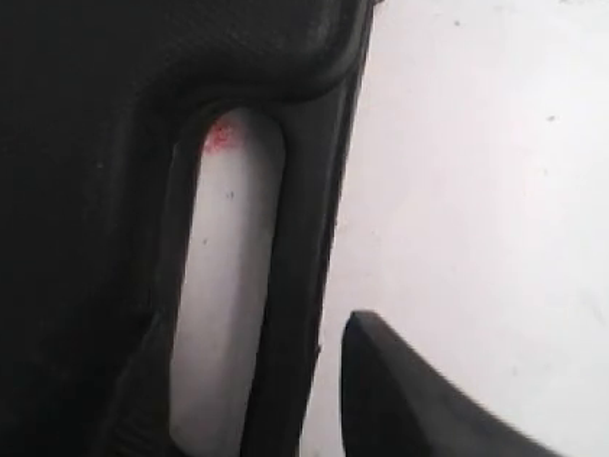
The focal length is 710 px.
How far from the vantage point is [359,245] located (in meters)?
0.20

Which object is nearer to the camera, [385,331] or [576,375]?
[385,331]

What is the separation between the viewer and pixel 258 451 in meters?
0.16

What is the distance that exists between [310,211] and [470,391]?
0.08 meters

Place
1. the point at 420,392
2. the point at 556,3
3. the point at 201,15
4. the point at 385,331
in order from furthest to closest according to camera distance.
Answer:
the point at 556,3, the point at 201,15, the point at 385,331, the point at 420,392

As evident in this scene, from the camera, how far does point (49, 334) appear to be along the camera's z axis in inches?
5.65

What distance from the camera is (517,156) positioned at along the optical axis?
0.19 m

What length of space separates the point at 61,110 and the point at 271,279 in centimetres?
5.8

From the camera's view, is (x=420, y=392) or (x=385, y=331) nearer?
(x=420, y=392)

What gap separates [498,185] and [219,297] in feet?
0.27

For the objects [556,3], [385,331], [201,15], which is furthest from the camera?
[556,3]

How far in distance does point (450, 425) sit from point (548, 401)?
5.02 inches

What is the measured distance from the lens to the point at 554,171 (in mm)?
192

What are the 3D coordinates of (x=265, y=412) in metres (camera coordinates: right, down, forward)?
(-0.009, 0.041, 0.161)

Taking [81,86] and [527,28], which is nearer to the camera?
[81,86]

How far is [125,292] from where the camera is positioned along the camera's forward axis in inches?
5.71

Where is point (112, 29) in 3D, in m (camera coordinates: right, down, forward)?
(-0.038, -0.040, 0.139)

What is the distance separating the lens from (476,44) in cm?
19.0

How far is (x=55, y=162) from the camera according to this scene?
141 millimetres

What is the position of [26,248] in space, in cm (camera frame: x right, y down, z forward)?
(-5.7, 0.4, 14.2)

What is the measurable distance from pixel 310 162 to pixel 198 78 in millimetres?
31

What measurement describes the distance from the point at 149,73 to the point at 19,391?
0.07 meters

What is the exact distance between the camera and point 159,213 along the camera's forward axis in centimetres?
14.8
